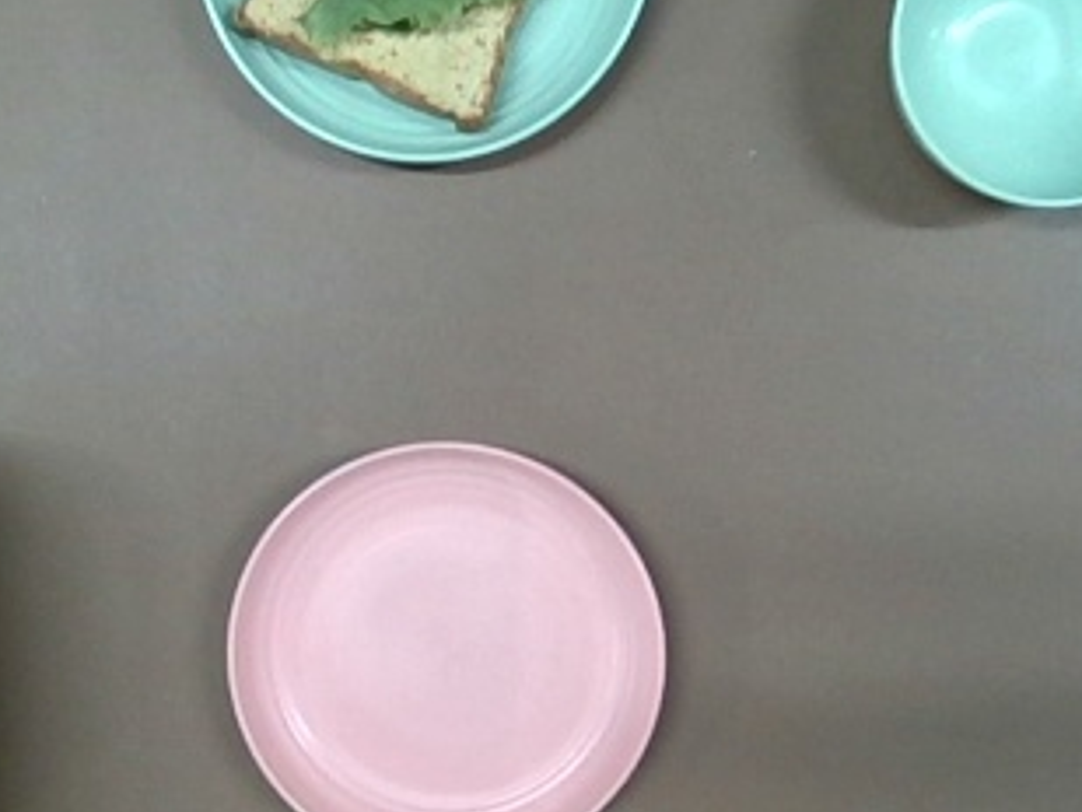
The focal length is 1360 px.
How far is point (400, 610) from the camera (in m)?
0.637
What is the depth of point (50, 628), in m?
0.646
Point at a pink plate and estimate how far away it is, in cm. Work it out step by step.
Pixel: (442, 617)
Edge pixels: (229, 658), (663, 658)
Apparent span = 663 - 229 = 434 px
True span ≈ 20.0 cm
Depth = focal length · true span / apparent span = 1360 · 20.0 / 434 = 62.7 cm
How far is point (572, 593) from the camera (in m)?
0.633
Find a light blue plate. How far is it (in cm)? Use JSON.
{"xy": [576, 26], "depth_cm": 59.0}
